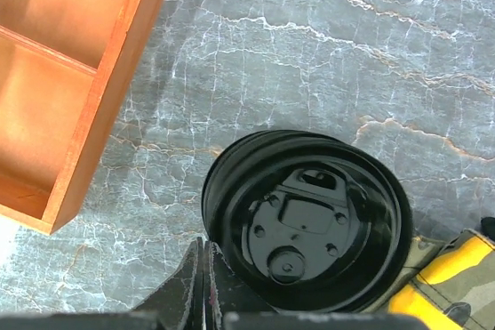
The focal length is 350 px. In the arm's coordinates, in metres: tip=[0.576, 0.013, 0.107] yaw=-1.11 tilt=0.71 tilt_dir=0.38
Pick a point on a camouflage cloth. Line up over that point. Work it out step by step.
Camouflage cloth: pixel (444, 286)
Going straight down, the gripper lands at: (196, 212)
Gap right in the picture ≈ 0.142 m
Gap up in the picture ≈ -0.037 m
Picture right, in the arm's axes = (cos(yaw), sin(yaw)) = (cos(-1.11), sin(-1.11)) = (0.445, -0.896)
Picture up, in the arm's axes = (-sin(yaw), cos(yaw)) = (0.896, 0.445)
Move = gap right × picture right + gap up × picture up = 0.142 × (0.445, -0.896) + (-0.037) × (0.896, 0.445) = (0.030, -0.144) m
Goal = tip + move = (0.576, 0.013) + (0.030, -0.144) = (0.606, -0.131) m
Length of the move = √(0.030² + (-0.144)²) = 0.147 m
Lined up before moving (within 0.02 m)? 0.147 ≥ 0.02, so no
